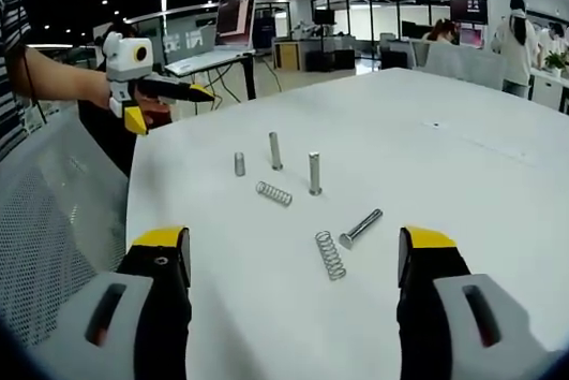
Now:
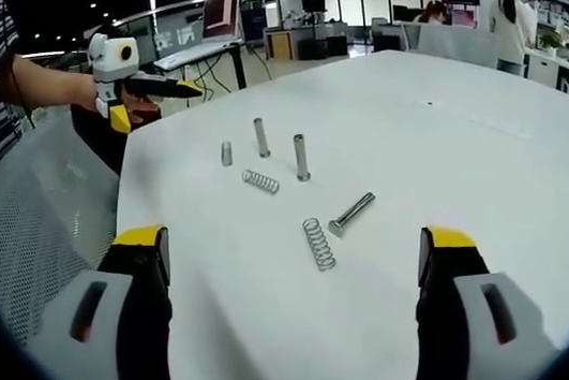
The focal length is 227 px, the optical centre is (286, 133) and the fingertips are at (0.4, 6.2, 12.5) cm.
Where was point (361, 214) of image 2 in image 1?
[370, 229]
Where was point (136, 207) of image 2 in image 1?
[146, 211]
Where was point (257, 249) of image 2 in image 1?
[270, 258]
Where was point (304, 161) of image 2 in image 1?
[318, 177]
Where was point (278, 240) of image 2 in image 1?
[290, 251]
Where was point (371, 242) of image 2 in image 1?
[378, 255]
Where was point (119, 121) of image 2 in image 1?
[133, 123]
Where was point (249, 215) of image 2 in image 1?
[262, 225]
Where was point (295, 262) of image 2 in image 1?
[306, 271]
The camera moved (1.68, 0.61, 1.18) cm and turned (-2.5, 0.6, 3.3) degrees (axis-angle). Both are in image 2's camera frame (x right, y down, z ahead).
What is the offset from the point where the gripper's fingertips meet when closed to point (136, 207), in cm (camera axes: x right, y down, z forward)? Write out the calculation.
Match in image 1: (146, 211)
Lens distortion: too large to triangulate
Estimated depth: about 26.1 cm
Right of the camera: about -21.4 cm
Down from the camera: about 10.7 cm
Offset = (right, down, depth) - fingertips = (-21.4, 10.7, 26.1) - (0.4, 6.2, 12.5) = (-21.8, 4.5, 13.6) cm
Would closing now pinch that exact spot? no
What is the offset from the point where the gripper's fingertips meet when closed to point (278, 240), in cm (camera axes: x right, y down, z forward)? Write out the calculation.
Match in image 1: (290, 251)
Lens distortion: too large to triangulate
Estimated depth: about 20.0 cm
Right of the camera: about -0.8 cm
Down from the camera: about 10.3 cm
Offset = (right, down, depth) - fingertips = (-0.8, 10.3, 20.0) - (0.4, 6.2, 12.5) = (-1.2, 4.1, 7.5) cm
Would closing now pinch that exact spot? no
